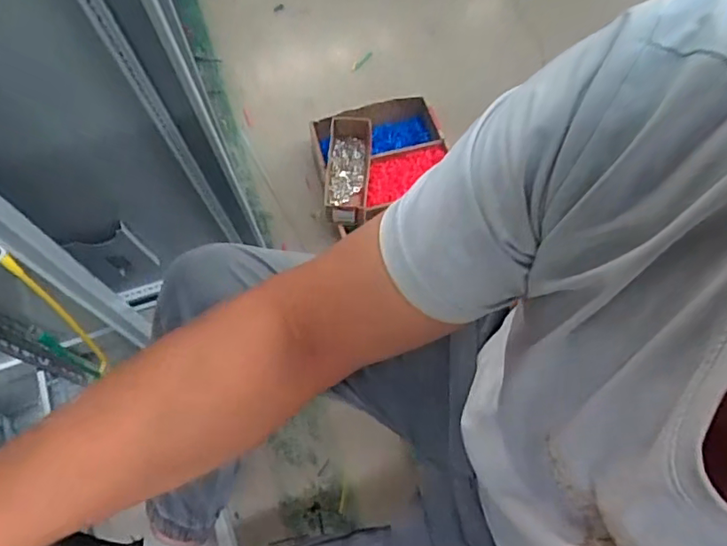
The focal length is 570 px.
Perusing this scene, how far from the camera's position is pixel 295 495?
1112mm

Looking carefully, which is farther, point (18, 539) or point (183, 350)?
point (183, 350)

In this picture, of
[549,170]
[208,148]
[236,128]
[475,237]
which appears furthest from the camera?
[236,128]

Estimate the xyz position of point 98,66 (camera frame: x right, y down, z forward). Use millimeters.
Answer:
(-276, -215, 597)

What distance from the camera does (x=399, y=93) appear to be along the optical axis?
6.235 ft

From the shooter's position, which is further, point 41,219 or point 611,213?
point 41,219

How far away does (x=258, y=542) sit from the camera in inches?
42.64

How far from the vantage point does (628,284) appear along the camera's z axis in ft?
0.822

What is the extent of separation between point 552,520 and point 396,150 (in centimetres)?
109.4

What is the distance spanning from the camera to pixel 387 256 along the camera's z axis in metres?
0.319

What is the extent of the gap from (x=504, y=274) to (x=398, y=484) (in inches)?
36.35

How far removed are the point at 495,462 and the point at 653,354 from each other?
222mm

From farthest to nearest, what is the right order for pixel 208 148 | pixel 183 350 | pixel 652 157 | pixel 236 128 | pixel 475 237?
pixel 236 128
pixel 208 148
pixel 183 350
pixel 475 237
pixel 652 157

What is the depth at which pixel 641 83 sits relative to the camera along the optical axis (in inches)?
9.59

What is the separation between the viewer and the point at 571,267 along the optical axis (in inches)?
10.87

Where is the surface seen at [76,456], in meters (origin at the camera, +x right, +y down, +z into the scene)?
(-0.146, 0.094, 0.292)

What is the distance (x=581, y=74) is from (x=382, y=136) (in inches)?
47.14

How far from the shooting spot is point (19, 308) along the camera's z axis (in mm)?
843

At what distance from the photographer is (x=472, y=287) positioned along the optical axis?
0.325 m

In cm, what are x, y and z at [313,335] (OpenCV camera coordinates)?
(-3.2, 4.0, 36.8)

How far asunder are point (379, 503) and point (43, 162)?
845 millimetres

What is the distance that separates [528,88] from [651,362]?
14.6cm

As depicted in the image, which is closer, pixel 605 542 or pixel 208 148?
pixel 605 542
